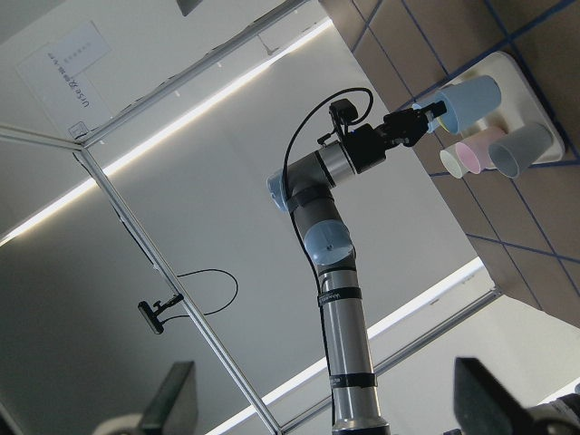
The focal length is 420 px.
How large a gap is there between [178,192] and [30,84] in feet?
3.531

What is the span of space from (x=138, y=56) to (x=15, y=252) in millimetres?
1374

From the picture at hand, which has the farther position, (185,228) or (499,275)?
(185,228)

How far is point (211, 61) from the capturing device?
1393 mm

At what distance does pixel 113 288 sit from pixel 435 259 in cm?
196.7

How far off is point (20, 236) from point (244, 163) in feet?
4.586

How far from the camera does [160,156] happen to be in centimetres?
249.4

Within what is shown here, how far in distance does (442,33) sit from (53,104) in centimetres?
239.8

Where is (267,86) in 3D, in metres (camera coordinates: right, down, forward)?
(-0.142, -0.773, 2.485)

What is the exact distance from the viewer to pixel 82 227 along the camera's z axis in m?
2.500

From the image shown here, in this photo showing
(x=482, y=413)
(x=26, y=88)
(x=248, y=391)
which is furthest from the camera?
(x=26, y=88)

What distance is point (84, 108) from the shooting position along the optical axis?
250.2 centimetres

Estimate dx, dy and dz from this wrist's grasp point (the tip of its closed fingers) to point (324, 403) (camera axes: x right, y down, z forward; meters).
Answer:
(0.106, 0.608, 1.346)

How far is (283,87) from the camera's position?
248.8 cm

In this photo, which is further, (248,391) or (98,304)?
(98,304)

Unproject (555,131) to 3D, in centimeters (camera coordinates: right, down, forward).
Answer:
(44.7, -14.5, 71.1)

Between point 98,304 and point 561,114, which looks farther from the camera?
point 98,304

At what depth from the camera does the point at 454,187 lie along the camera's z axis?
4.161ft

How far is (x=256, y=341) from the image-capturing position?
8.523 feet

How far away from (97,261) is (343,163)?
2.219 meters

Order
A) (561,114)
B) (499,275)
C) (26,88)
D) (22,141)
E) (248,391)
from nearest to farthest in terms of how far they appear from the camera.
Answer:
(561,114)
(22,141)
(499,275)
(248,391)
(26,88)

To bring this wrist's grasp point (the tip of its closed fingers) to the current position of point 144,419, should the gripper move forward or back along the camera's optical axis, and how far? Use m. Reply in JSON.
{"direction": "back", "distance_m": 0.048}

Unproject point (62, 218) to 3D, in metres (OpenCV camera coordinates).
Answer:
(-1.355, 0.007, 2.493)

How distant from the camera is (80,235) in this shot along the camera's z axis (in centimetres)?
250.4

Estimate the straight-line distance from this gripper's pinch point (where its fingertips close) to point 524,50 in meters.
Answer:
0.706

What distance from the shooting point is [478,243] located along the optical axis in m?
1.376

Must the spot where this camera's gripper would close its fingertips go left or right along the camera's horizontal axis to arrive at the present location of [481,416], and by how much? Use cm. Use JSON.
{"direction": "right", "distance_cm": 4.4}
